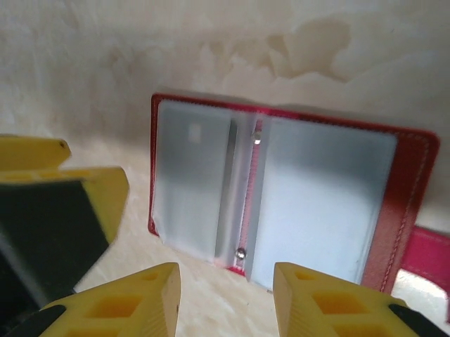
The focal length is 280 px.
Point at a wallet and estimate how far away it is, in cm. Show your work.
Location: (258, 186)
Opposite edges: (269, 289), (296, 112)
Size in pixels = sqrt((296 - 269)^2 + (289 - 112)^2) = 179 px
True size: about 10.3 cm
Distance from the camera = focal length * true size / size in pixels = 280 * 10.3 / 179 = 16.1 cm
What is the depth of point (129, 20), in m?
0.19
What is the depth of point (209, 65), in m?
0.16
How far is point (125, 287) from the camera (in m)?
0.07
